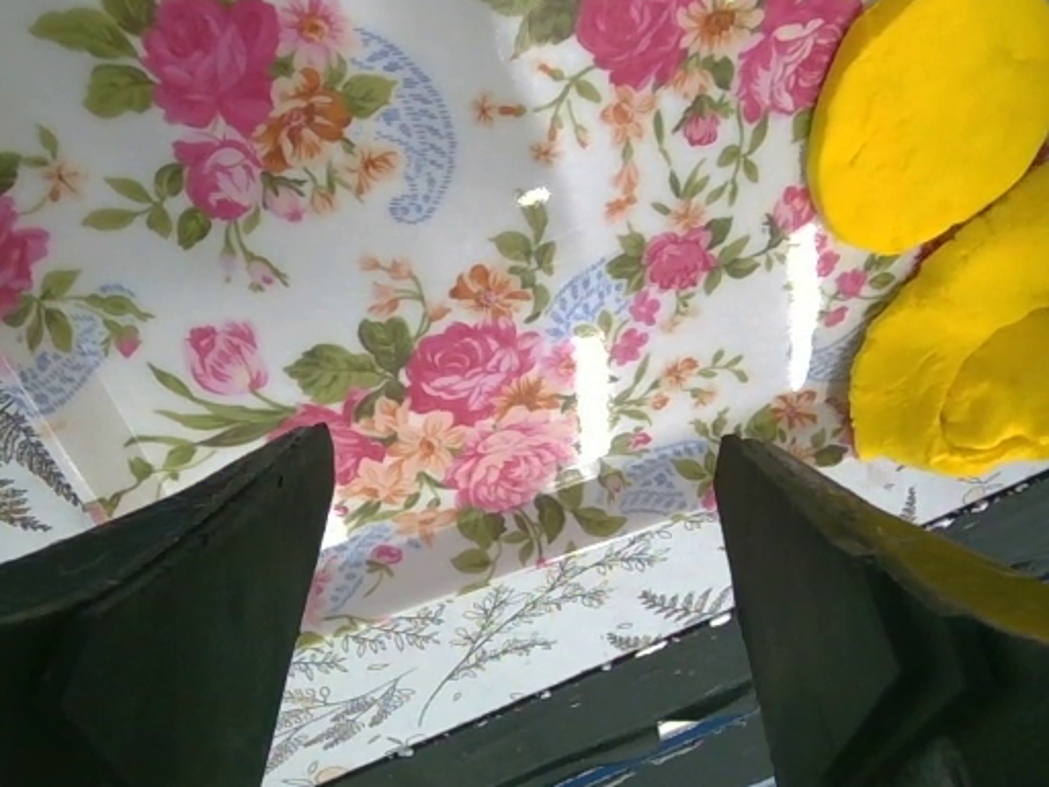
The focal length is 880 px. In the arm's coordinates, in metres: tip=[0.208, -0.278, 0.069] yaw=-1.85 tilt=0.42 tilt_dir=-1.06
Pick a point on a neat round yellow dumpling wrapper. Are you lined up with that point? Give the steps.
Neat round yellow dumpling wrapper: pixel (935, 97)
Spot straight below the gripper: (447, 302)
Gap right in the picture ≈ 0.106 m
Gap up in the picture ≈ 0.040 m
Picture right, in the arm's axes = (cos(yaw), sin(yaw)) = (cos(-1.85), sin(-1.85)) = (-0.276, -0.961)
Picture up, in the arm's axes = (-sin(yaw), cos(yaw)) = (0.961, -0.276)
Move = gap right * picture right + gap up * picture up = 0.106 * (-0.276, -0.961) + 0.040 * (0.961, -0.276) = (0.009, -0.113) m
New position = tip + move = (0.208, -0.278) + (0.009, -0.113) = (0.217, -0.391) m
Length of the move = sqrt(0.009^2 + (-0.113)^2) = 0.113 m
Lined up (within 0.02 m)? 0.113 >= 0.02, so no
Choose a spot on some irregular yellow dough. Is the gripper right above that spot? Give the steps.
Irregular yellow dough: pixel (1023, 339)
Spot straight below the gripper: (447, 302)
Gap right in the picture ≈ 0.146 m
Gap up in the picture ≈ -0.025 m
Picture right, in the arm's axes = (cos(yaw), sin(yaw)) = (cos(-1.85), sin(-1.85)) = (-0.276, -0.961)
Picture up, in the arm's axes = (-sin(yaw), cos(yaw)) = (0.961, -0.276)
Move = gap right * picture right + gap up * picture up = 0.146 * (-0.276, -0.961) + (-0.025) * (0.961, -0.276) = (-0.064, -0.133) m
New position = tip + move = (0.208, -0.278) + (-0.064, -0.133) = (0.144, -0.411) m
Length of the move = sqrt((-0.064)^2 + (-0.133)^2) = 0.148 m
Lined up (within 0.02 m)? 0.148 >= 0.02, so no
